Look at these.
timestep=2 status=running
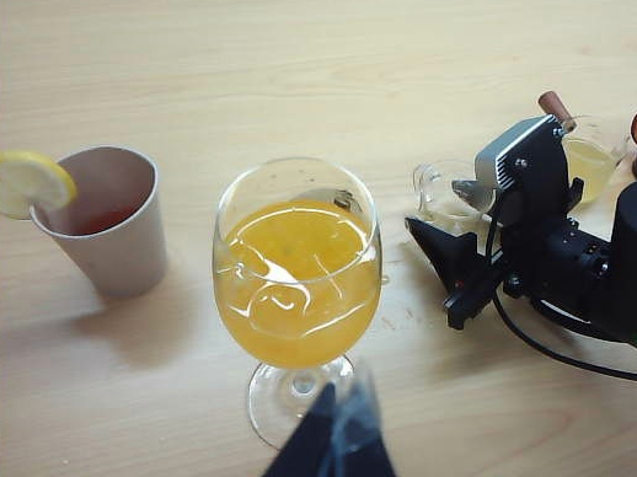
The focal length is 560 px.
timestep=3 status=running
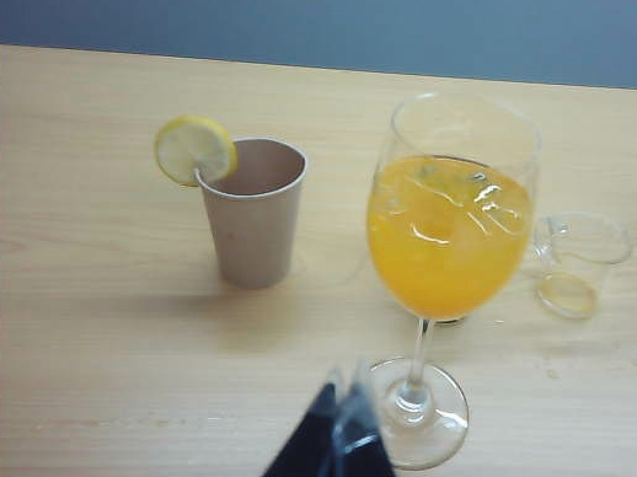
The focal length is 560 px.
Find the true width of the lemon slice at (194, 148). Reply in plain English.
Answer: That'd be about 0.055 m.
